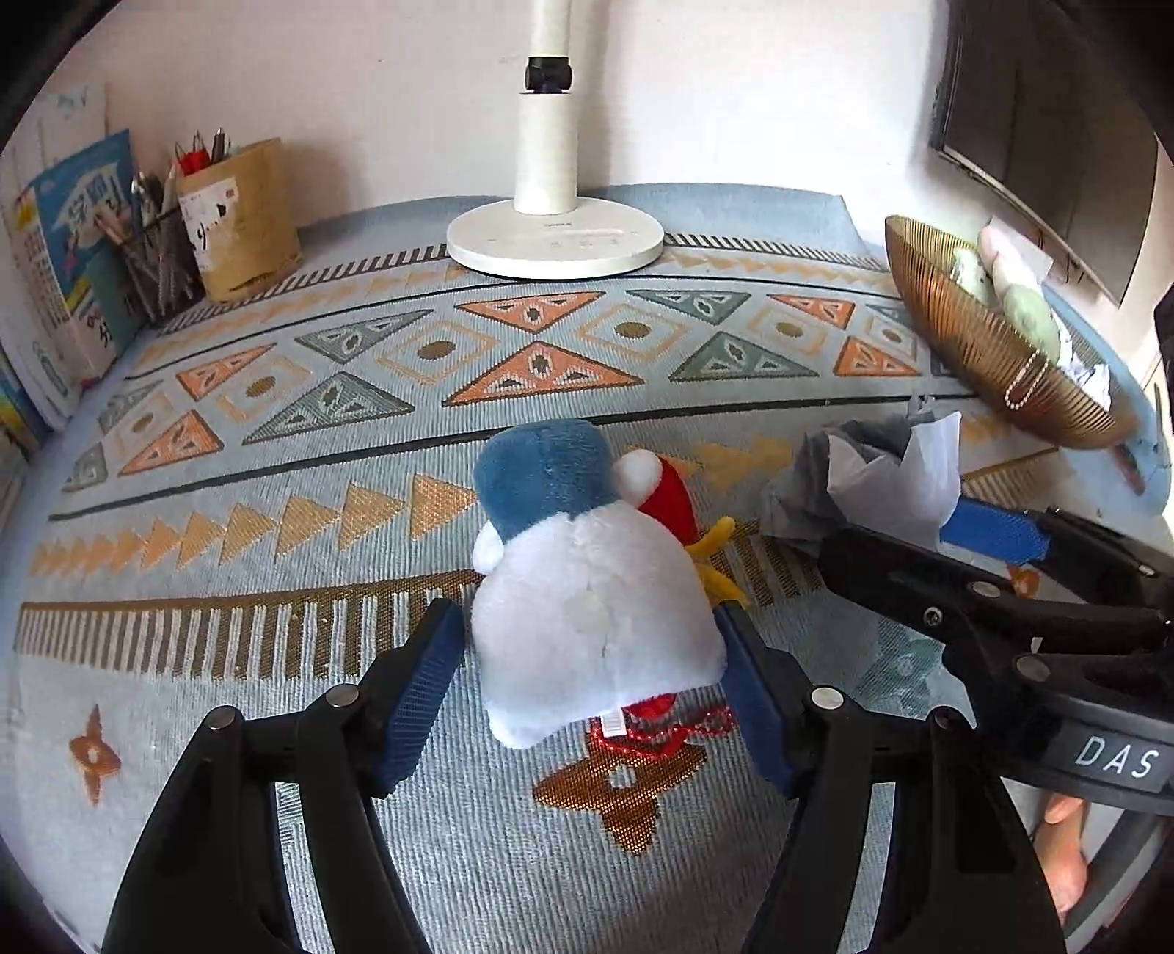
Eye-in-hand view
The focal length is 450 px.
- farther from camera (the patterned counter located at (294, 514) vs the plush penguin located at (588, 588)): patterned counter
